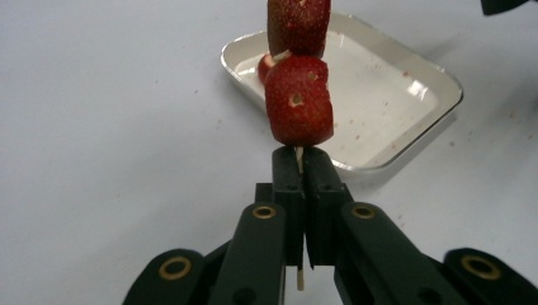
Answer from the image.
**Question:** how far apart the red fruit @ (297,98) and the shallow white tray @ (395,93)
(in meters) No need to be exact.
**Answer:** Roughly 0.18 m.

**Question:** I need the width of the red fruit @ (297,98). (in meters) No need to be exact.
**Answer:** Roughly 0.02 m.

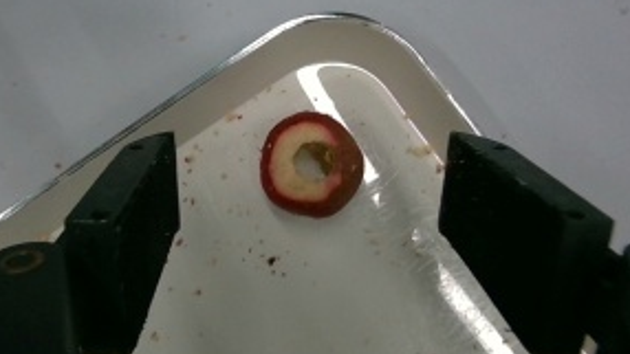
**Question:** how far apart the fruit @ (311,155) and the tray @ (309,306)
(in meters) No need to be exact.
**Answer:** Roughly 0.04 m.

**Question:** I need the width of the fruit @ (311,155). (in meters) No need to be exact.
**Answer:** Roughly 0.03 m.

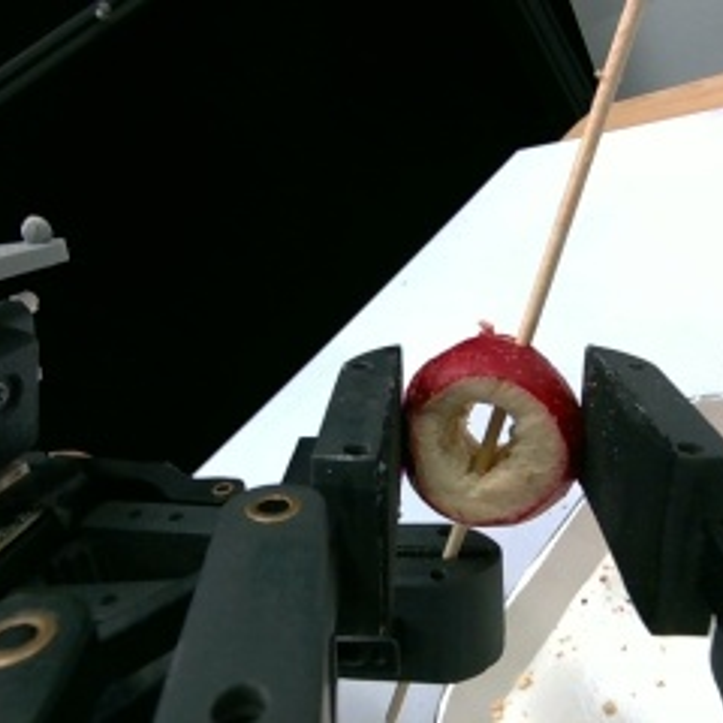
**Question:** I need the width of the red cored fruit @ (492,372). (in meters) No need to be exact.
**Answer:** Roughly 0.02 m.

